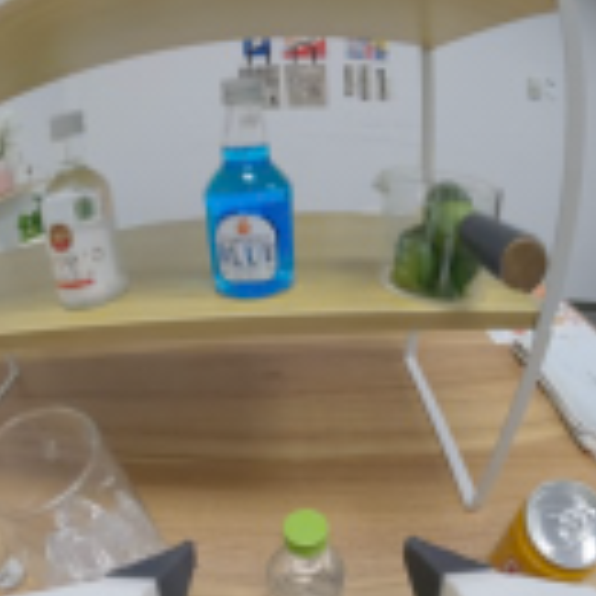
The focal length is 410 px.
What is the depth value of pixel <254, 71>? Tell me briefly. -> 1.66 m, roughly.
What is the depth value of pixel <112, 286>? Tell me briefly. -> 0.18 m, roughly.
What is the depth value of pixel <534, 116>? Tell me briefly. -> 1.75 m, roughly.
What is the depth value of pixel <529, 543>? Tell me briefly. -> 0.13 m, roughly.
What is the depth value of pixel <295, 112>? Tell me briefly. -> 1.76 m, roughly.
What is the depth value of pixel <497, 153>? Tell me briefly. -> 1.85 m, roughly.
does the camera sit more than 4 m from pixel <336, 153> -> nope
